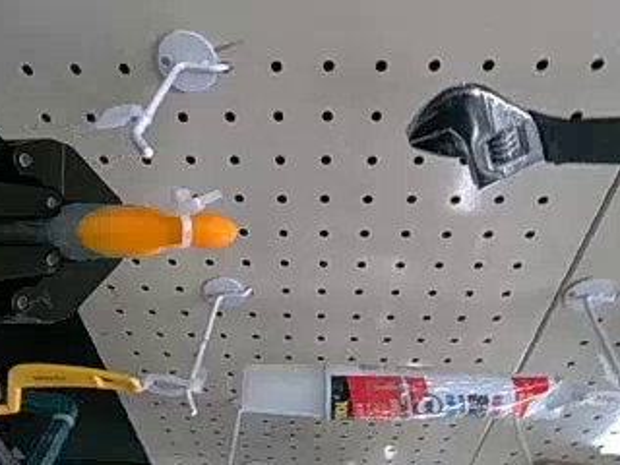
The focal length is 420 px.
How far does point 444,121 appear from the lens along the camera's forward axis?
0.524 ft

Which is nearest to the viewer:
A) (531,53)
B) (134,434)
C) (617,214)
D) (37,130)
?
(531,53)

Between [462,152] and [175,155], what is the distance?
0.178 m

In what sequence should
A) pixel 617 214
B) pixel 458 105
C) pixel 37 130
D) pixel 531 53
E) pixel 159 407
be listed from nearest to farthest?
pixel 458 105 < pixel 531 53 < pixel 37 130 < pixel 617 214 < pixel 159 407

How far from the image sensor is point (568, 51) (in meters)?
0.227

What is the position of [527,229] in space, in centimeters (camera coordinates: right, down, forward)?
(15.2, -0.2, 29.8)

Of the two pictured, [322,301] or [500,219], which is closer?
[500,219]

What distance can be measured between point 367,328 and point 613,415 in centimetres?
29.2

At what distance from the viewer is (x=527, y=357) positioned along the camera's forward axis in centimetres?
38.6

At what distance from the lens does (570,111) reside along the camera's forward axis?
0.247 meters

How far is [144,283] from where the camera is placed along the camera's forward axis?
33.4cm

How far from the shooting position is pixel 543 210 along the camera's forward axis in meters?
0.288

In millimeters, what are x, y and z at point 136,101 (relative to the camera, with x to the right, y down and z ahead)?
(-103, -78, 244)

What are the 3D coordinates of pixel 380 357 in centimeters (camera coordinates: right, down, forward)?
(6.4, 11.4, 38.6)

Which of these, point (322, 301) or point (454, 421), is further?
point (454, 421)

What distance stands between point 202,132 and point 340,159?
0.087 metres

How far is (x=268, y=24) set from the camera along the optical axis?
8.65 inches

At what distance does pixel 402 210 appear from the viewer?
288mm

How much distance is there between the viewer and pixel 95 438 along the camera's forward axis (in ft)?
1.801

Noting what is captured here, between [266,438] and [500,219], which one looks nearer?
[500,219]

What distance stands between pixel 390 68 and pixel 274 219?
12.4cm

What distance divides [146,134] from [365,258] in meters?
0.174

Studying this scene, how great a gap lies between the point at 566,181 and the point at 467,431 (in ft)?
1.030
